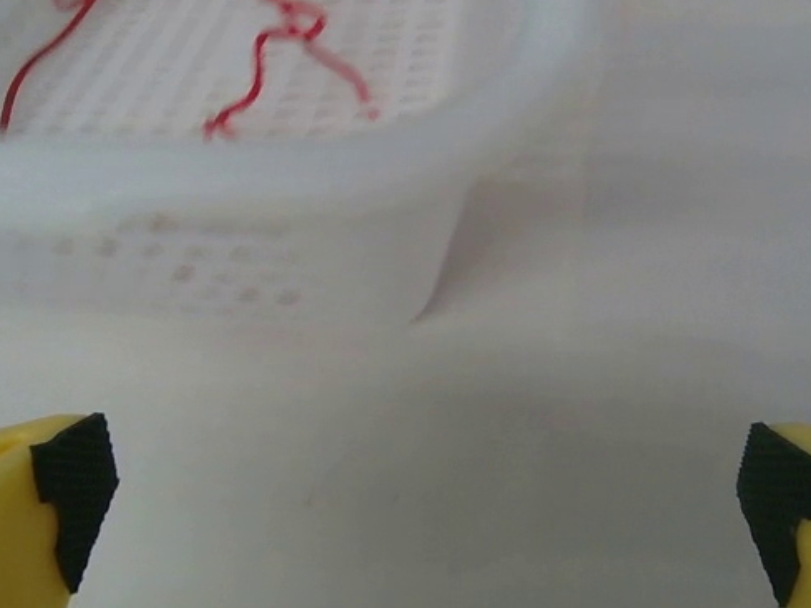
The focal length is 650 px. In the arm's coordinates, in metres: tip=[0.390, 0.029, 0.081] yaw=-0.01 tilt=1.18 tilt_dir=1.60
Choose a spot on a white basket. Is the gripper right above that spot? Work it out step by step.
White basket: pixel (319, 217)
Where the gripper would land: (454, 567)
Offset right in the picture ≈ -0.012 m
Offset up in the picture ≈ 0.022 m
Picture right, in the arm's axes = (cos(yaw), sin(yaw)) = (cos(-0.01), sin(-0.01)) = (1.000, -0.010)
Picture up, in the arm's axes = (-sin(yaw), cos(yaw)) = (0.010, 1.000)
Move = offset right × picture right + offset up × picture up = -0.012 × (1.000, -0.010) + 0.022 × (0.010, 1.000) = (-0.012, 0.022) m
New position = tip + move = (0.390, 0.029) + (-0.012, 0.022) = (0.378, 0.051) m
Length of the move = √((-0.012)² + 0.022²) = 0.025 m
Lined up (within 0.02 m)? 0.025 ≥ 0.02, so no
